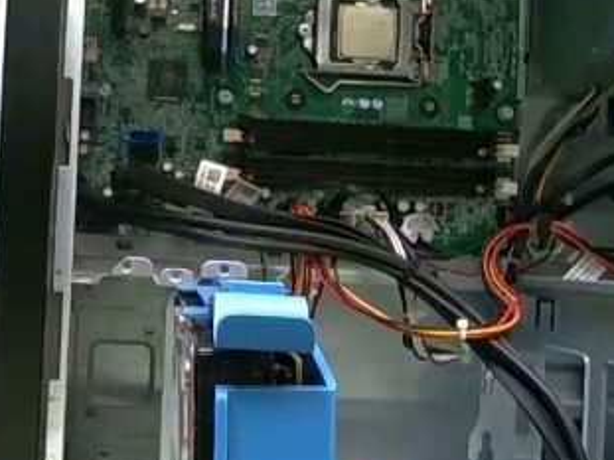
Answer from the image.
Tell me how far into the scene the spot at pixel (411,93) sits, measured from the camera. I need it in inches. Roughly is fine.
18 inches
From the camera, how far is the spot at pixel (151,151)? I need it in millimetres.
415 millimetres
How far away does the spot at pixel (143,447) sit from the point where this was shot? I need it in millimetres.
430 millimetres
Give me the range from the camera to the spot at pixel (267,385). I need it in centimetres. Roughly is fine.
13 centimetres
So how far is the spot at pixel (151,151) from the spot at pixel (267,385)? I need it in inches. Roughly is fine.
12 inches
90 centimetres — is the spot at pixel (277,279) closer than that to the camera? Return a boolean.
True
